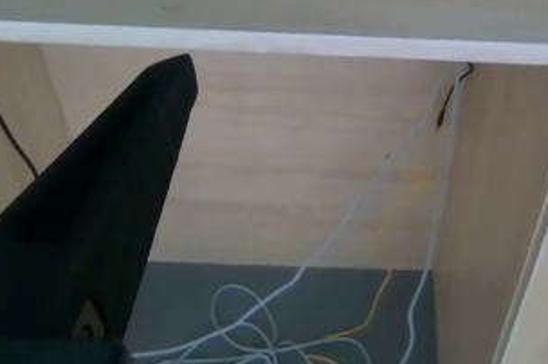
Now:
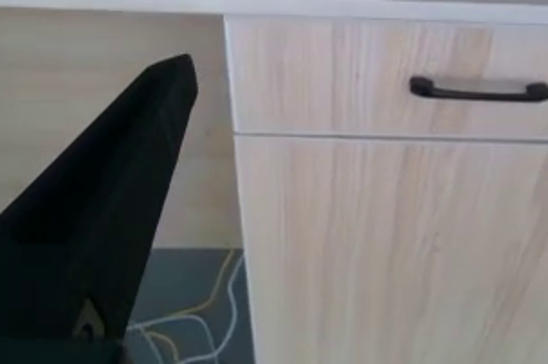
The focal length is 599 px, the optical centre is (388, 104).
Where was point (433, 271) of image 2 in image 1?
out of view
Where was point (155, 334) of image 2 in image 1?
[318, 357]
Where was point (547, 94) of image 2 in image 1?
out of view
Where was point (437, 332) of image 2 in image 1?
out of view
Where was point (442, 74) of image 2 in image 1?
out of view
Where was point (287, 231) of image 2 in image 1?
out of view
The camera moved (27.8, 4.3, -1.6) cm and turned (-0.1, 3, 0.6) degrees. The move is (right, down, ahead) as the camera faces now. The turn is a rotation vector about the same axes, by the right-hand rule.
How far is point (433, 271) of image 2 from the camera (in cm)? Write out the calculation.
In image 1: out of view, so can't triangulate
Estimated depth ≈ 71.9 cm
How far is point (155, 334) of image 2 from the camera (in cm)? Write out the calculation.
In image 1: (318, 357)
Lens distortion: small
With the camera's turn undone = (318, 357) rotated by (0.1, -3, -0.6) degrees = (289, 359)
Disparity in x = 289 − 155 = 134 px
Pixels from centre = 289 − 388 = -99 px
Depth = (focal length × move right − pixels from centre × move ahead) ÷ disparity = (599 × 27.8 − (-99) × (-1.6)) ÷ 134 = (16652.2 − 158.4) ÷ 134 = 16493.8 ÷ 134 = 123.1 cm
